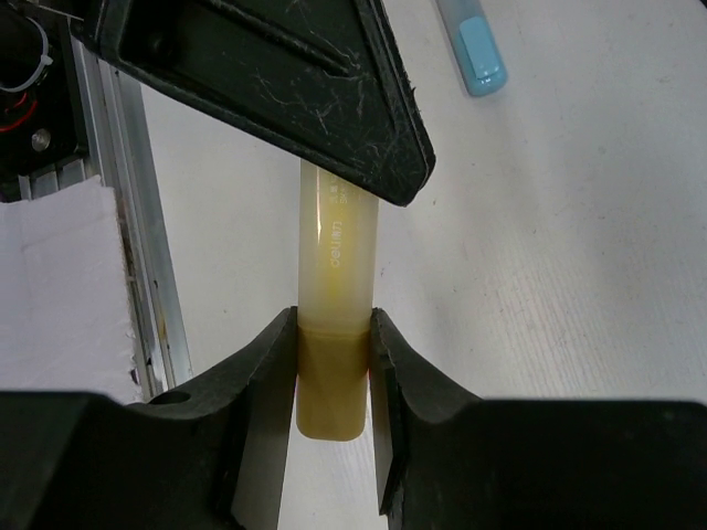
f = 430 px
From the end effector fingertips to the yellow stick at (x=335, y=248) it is 1.3 inches.
